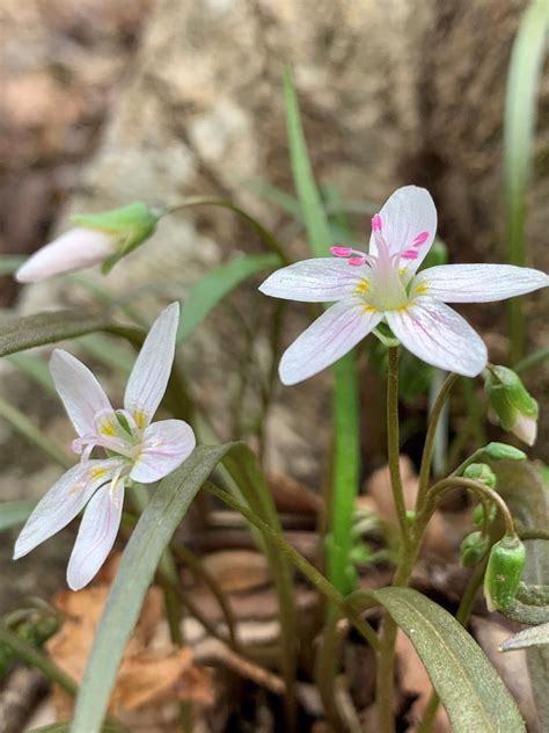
Operator: For the dead leaf on ground located at (x=139, y=659) and the white flower located at (x=121, y=447), which is farther from the camera?
Robot: dead leaf on ground
Operator: If I'm looking through this camera, how far away is the slender stem located at (x=394, y=444)? Report lengths in millimeters. Just the number.
Robot: 84
Operator: What's the grasp width for the dead leaf on ground located at (x=139, y=659)? Report lengths in millimeters. Just the number.
Robot: 18
Operator: Okay, and how long is the white flower located at (x=121, y=447)? Report lengths in millimeters. Just the number.
Robot: 21
Operator: What is the Euclidean distance between the slender stem located at (x=394, y=444) and the dead leaf on ground located at (x=139, y=659)? Report lengths in millimeters. Just the number.
Robot: 46
